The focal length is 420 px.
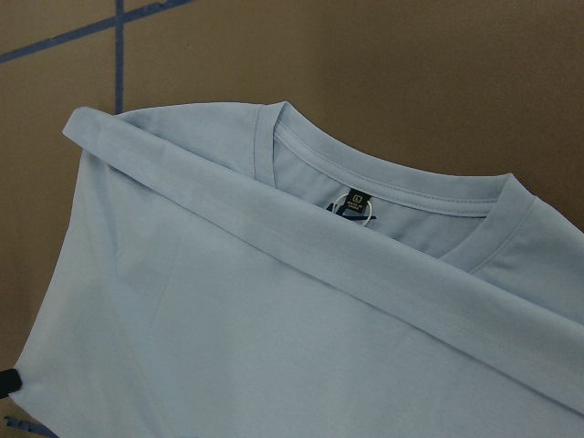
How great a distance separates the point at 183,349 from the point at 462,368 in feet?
0.704

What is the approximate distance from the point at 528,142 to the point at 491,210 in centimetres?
4.5

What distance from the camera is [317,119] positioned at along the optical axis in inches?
12.09

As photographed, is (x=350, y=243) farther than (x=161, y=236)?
No

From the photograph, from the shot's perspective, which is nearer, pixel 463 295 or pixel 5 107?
pixel 463 295

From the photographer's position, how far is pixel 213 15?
0.349 metres

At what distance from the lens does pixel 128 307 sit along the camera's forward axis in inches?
14.81

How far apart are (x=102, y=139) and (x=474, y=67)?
0.314 metres

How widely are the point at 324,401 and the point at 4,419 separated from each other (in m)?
0.372

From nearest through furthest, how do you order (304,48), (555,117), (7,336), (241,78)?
(555,117) < (304,48) < (241,78) < (7,336)

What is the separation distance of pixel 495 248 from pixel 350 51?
165mm

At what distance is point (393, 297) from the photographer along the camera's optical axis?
0.279 meters

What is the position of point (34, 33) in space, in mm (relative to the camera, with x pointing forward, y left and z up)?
(448, 276, 197)

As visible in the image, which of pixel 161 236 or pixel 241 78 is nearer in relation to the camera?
pixel 241 78

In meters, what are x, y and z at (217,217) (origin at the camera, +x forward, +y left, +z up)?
(0.339, 0.061, 0.000)

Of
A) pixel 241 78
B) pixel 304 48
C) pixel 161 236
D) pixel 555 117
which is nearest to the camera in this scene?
pixel 555 117

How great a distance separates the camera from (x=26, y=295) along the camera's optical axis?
1.434ft

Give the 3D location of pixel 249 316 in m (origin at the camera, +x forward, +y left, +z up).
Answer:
(0.324, 0.033, -0.076)

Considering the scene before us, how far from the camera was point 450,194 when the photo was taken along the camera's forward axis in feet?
0.877

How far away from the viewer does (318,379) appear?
11.77 inches

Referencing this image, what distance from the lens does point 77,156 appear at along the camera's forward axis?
16.22 inches

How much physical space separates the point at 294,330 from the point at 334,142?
13.9cm

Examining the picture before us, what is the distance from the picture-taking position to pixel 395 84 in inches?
11.21
